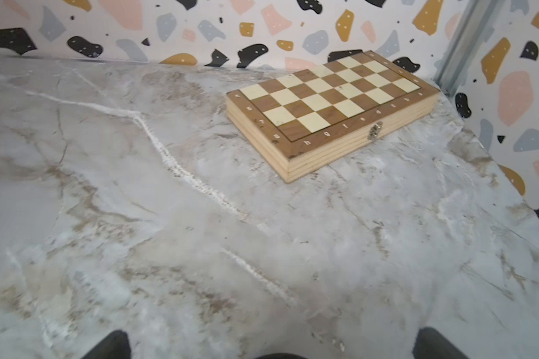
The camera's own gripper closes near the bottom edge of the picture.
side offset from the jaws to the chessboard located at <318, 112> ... 46 mm to the right
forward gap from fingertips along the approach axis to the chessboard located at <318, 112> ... 245 mm
